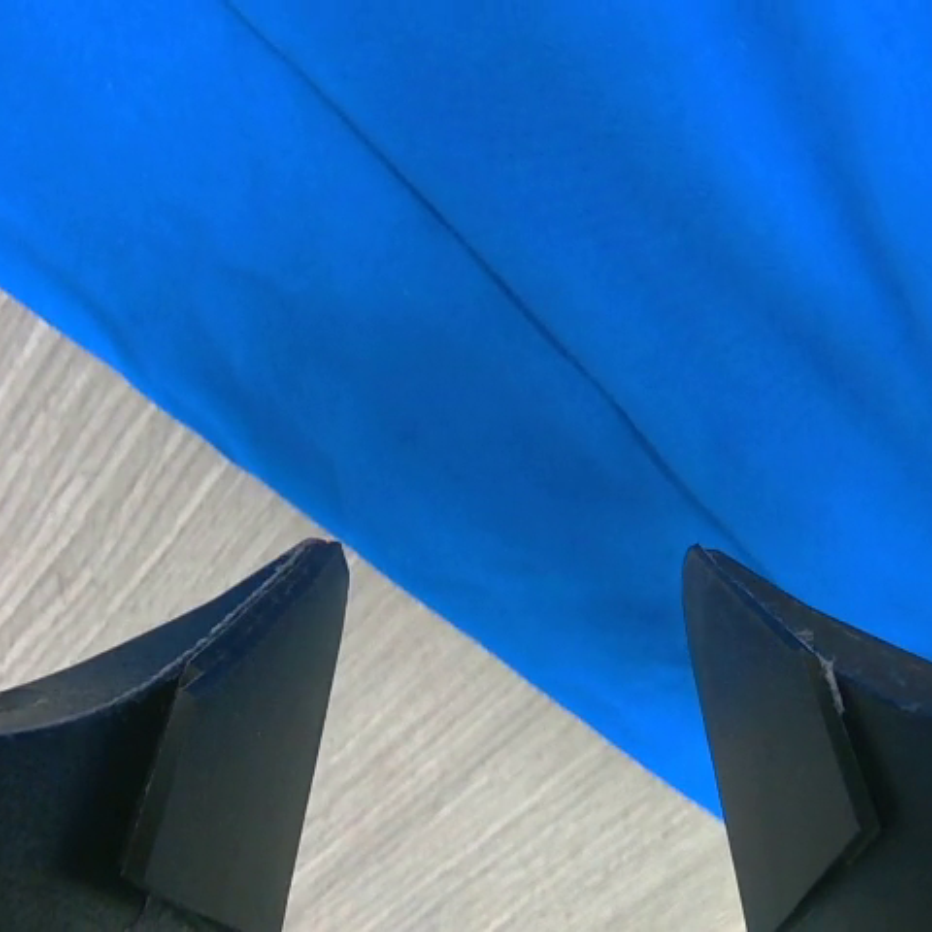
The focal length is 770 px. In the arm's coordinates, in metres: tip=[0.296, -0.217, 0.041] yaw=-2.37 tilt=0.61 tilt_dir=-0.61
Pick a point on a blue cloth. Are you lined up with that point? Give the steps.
Blue cloth: pixel (560, 292)
Where the gripper would land if lowered straight down: (527, 521)
Offset right in the image ~ 0.008 m
Offset up in the image ~ 0.051 m
Image right, in the arm's axes = (cos(yaw), sin(yaw)) = (cos(-2.37), sin(-2.37)) = (-0.717, -0.697)
Image up, in the arm's axes = (-sin(yaw), cos(yaw)) = (0.697, -0.717)
Move = offset right * image right + offset up * image up = 0.008 * (-0.717, -0.697) + 0.051 * (0.697, -0.717) = (0.030, -0.042) m
Goal = tip + move = (0.296, -0.217) + (0.030, -0.042) = (0.326, -0.259) m
Distance to move = sqrt(0.030**2 + (-0.042)**2) = 0.052 m
Lined up (within 0.02 m)? 0.052 >= 0.02, so no
